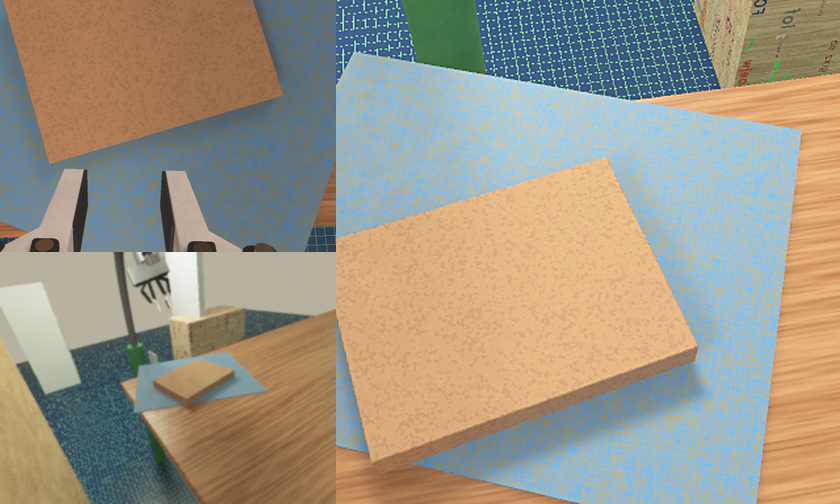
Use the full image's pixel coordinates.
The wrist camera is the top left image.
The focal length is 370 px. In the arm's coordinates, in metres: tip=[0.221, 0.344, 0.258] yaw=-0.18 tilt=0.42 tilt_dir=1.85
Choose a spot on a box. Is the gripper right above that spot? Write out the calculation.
Box: at (138, 51)
Spot straight below the gripper: (172, 137)
Offset right in the image ≈ -0.031 m
Offset up in the image ≈ 0.083 m
Image right, in the arm's axes = (cos(yaw), sin(yaw)) = (cos(-0.18), sin(-0.18)) = (0.984, -0.179)
Image up, in the arm's axes = (-sin(yaw), cos(yaw)) = (0.179, 0.984)
Move = offset right · image right + offset up · image up = -0.031 · (0.984, -0.179) + 0.083 · (0.179, 0.984) = (-0.016, 0.087) m
Target = tip + move = (0.221, 0.344) + (-0.016, 0.087) = (0.205, 0.431) m
Distance to move = √((-0.016)² + 0.087²) = 0.088 m
Lined up (within 0.02 m)? 0.088 ≥ 0.02, so no
